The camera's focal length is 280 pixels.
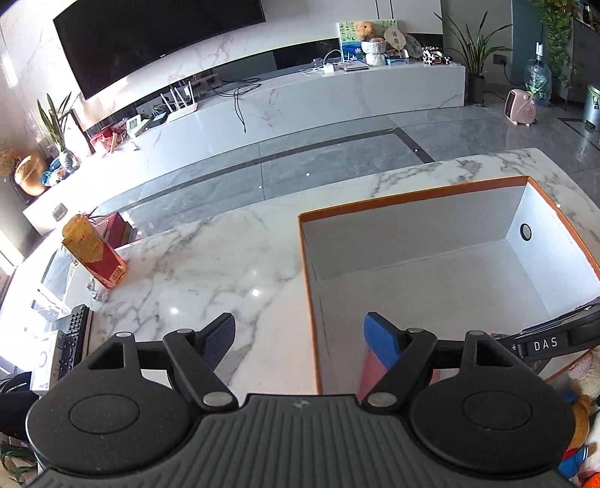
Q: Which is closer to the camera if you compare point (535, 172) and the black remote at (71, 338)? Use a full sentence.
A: Comparing point (535, 172) and the black remote at (71, 338), the smaller distance from the camera belongs to the black remote at (71, 338).
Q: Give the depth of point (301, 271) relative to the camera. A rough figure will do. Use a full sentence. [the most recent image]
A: The distance from the camera to point (301, 271) is 38 cm.
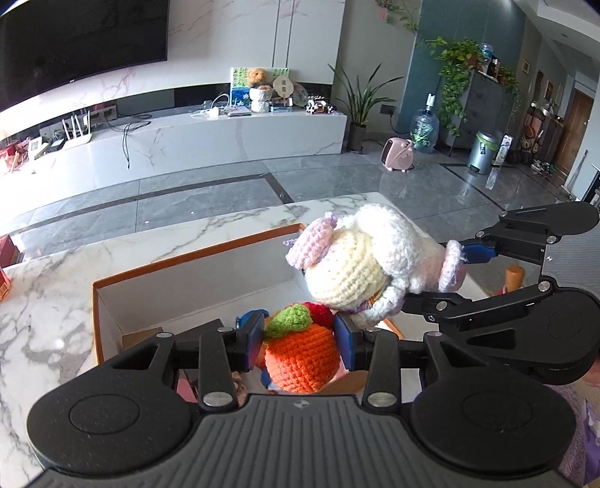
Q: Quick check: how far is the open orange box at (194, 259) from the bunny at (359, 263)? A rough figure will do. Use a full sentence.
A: As the crow flies, the open orange box at (194, 259) to the bunny at (359, 263) is 25 cm.
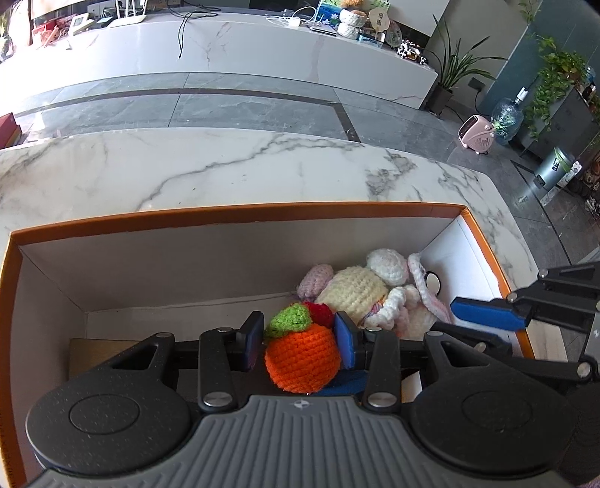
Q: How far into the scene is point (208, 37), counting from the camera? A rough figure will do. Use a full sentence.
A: Measured from the camera, point (208, 37) is 102 cm away.
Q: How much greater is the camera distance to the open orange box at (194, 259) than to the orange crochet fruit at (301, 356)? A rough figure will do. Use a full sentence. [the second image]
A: Along the optical axis, the open orange box at (194, 259) is offset behind the orange crochet fruit at (301, 356) by 21 cm.
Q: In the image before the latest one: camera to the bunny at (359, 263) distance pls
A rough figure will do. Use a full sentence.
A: Looking through the camera, the bunny at (359, 263) is about 14 cm away.
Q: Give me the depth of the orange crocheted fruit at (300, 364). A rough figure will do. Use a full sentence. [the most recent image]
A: From where the picture was taken, the orange crocheted fruit at (300, 364) is about 13 cm away.
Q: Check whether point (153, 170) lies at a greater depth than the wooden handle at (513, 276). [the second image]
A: Yes.
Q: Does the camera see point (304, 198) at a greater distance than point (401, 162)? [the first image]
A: No.
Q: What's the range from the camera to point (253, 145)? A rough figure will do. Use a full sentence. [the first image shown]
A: The distance from the camera to point (253, 145) comes out to 154 cm.
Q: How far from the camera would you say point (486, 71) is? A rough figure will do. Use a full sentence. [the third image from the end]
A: Point (486, 71) sits 153 cm from the camera.
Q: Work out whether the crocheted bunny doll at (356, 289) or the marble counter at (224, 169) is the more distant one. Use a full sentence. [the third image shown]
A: Given the crocheted bunny doll at (356, 289) and the marble counter at (224, 169), the farther one from the lens is the marble counter.
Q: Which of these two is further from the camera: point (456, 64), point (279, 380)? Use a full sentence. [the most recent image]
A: Comparing how far point (456, 64) and point (279, 380) are from the camera, the farther is point (456, 64).
